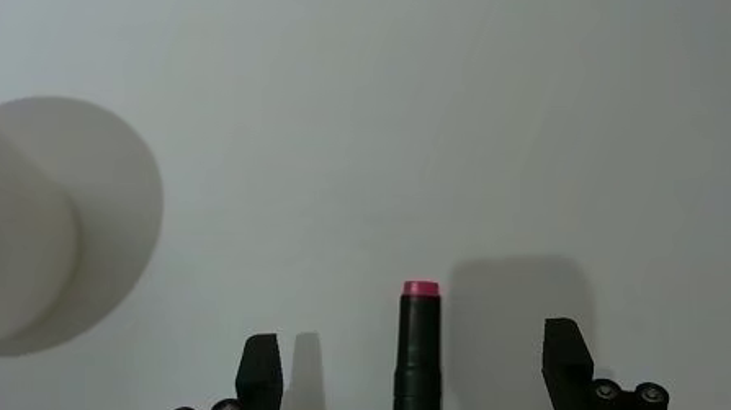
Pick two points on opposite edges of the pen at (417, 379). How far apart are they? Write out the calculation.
Actual size: about 1.5 cm
Edges: (394, 379), (441, 381)
Size in pixels = sqrt((441 - 394)^2 + (381 - 379)^2) = 47 px
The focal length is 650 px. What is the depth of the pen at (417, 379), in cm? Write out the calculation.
Distance from the camera = focal length * actual size / size in pixels = 650 * 1.5 / 47 = 20.7 cm
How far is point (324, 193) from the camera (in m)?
0.235
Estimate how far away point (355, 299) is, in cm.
22.5
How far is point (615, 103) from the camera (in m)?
0.254
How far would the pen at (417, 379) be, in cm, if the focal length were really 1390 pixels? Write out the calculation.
Distance from the camera = focal length * actual size / size in pixels = 1390 * 1.5 / 47 = 44.4 cm
